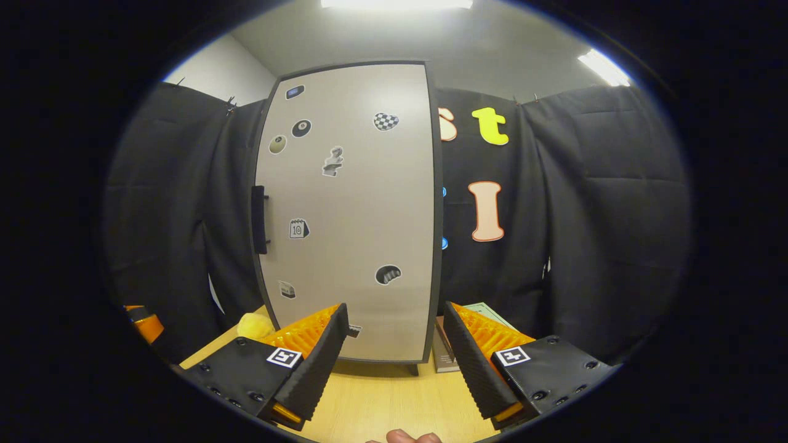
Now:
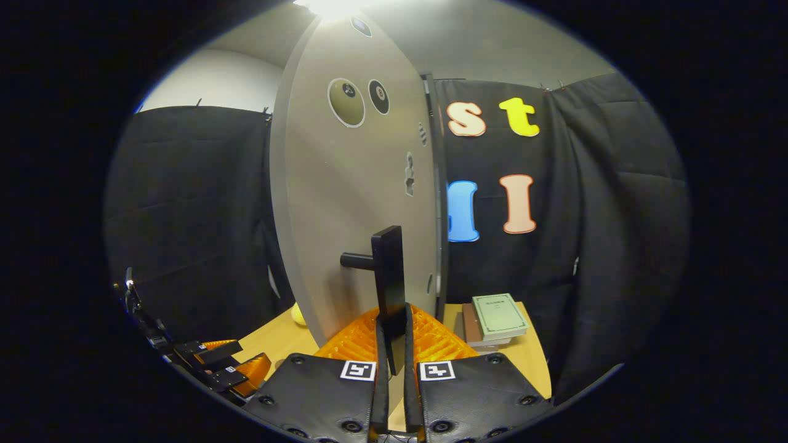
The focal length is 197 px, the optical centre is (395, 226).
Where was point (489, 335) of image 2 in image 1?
hidden
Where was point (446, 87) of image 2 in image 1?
hidden
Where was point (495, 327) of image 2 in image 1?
hidden
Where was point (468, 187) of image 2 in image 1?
hidden
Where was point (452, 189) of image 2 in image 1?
hidden
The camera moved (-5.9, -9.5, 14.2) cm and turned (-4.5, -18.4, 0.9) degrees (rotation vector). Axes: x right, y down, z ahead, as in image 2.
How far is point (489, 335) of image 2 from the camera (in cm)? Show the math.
Same point in image 1: hidden, so can't triangulate
Depth by eye ≈ 49.6 cm
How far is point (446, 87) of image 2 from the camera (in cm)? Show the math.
Same point in image 1: hidden, so can't triangulate
Depth by eye ≈ 76.8 cm
